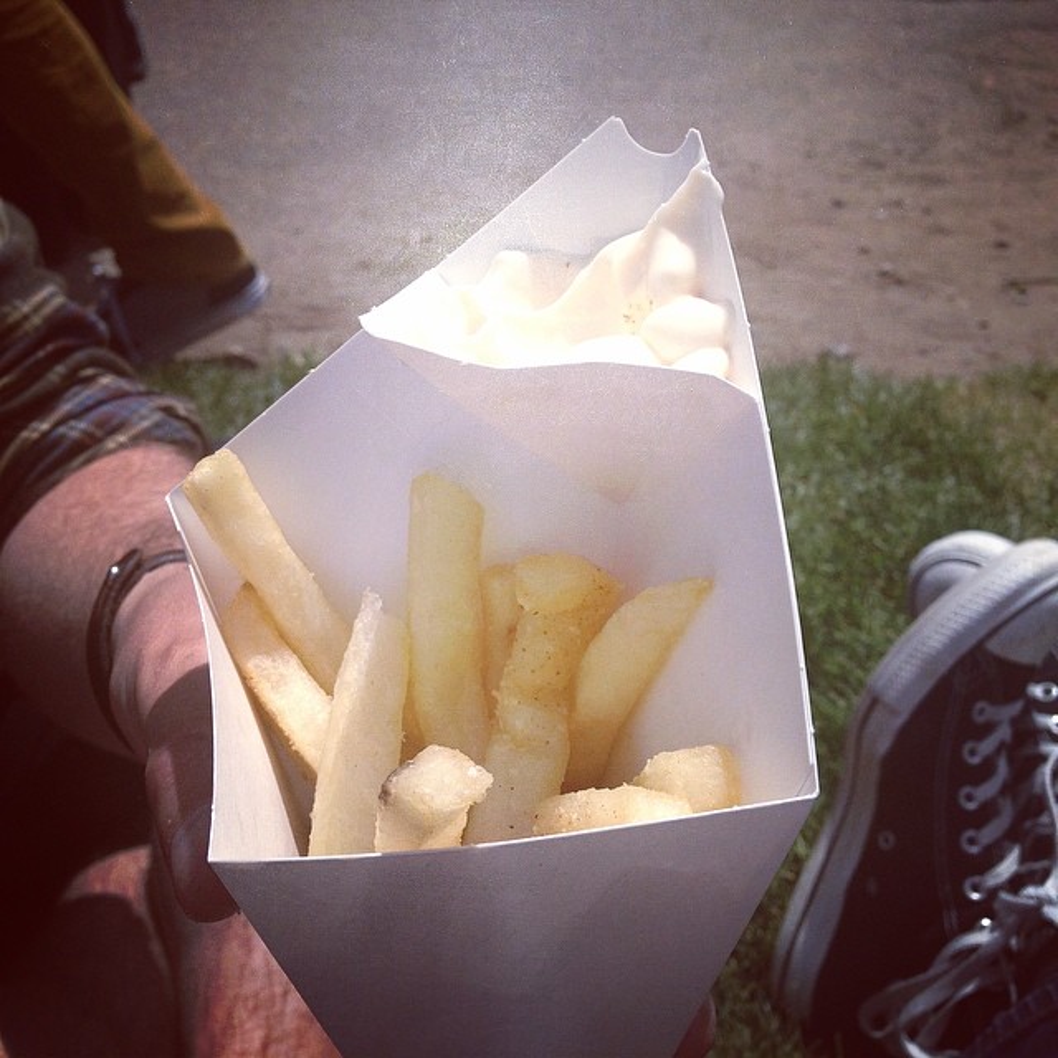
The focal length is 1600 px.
### I'm trying to tell which is farther from the camera, the golden french fry at 447,615 or the bracelet at 104,622.
the bracelet

### The bracelet at 104,622 to the golden french fry at 447,615, how far?
~146 mm

